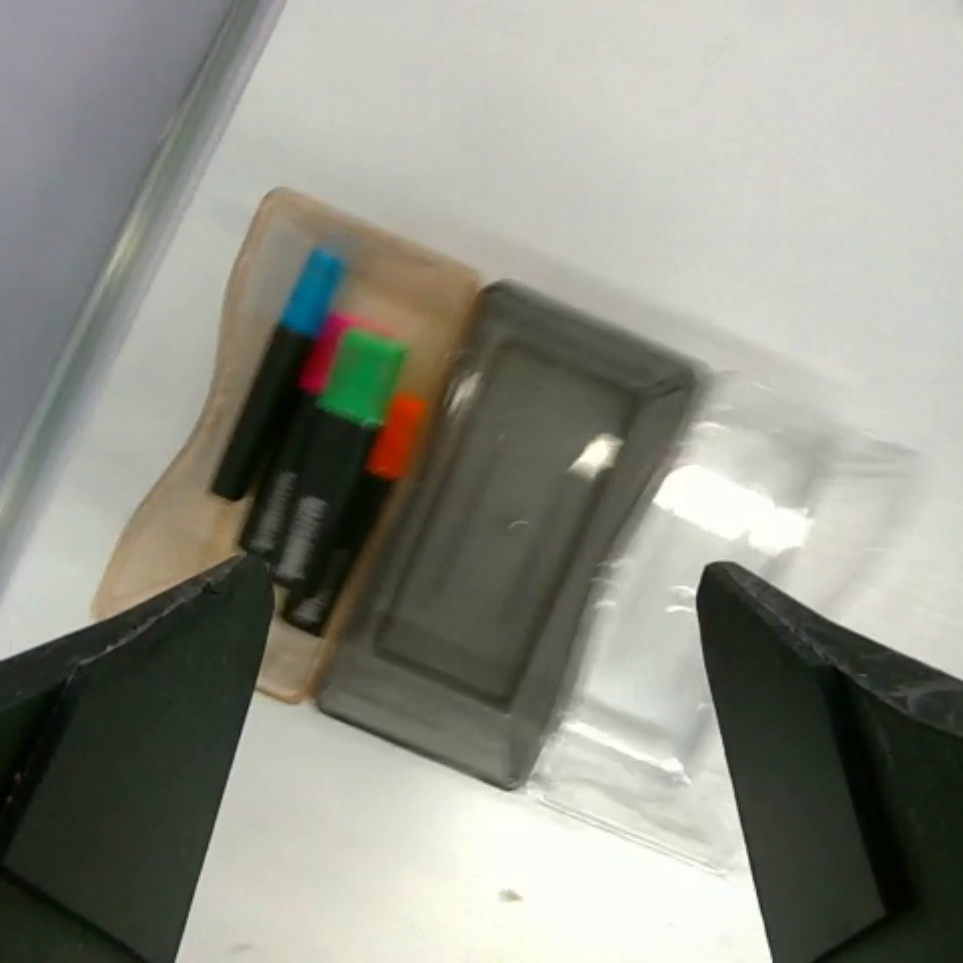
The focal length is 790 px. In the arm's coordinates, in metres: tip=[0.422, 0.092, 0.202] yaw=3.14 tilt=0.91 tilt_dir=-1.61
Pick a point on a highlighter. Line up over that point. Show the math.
Highlighter: at (307, 610)
Going straight down, the gripper lands at: (480, 539)
Offset right in the picture ≈ -0.067 m
Offset up in the picture ≈ -0.026 m
Picture right, in the arm's axes = (cos(yaw), sin(yaw)) = (cos(3.14), sin(3.14)) = (-1.000, 0.002)
Picture up, in the arm's axes = (-sin(yaw), cos(yaw)) = (-0.002, -1.000)
Move = offset right × picture right + offset up × picture up = -0.067 × (-1.000, 0.002) + (-0.026) × (-0.002, -1.000) = (0.067, 0.026) m
New position = tip + move = (0.422, 0.092) + (0.067, 0.026) = (0.489, 0.118) m
Distance to move = √(0.067² + 0.026²) = 0.072 m
Lined up before the move (within 0.02 m)? 0.072 ≥ 0.02, so no
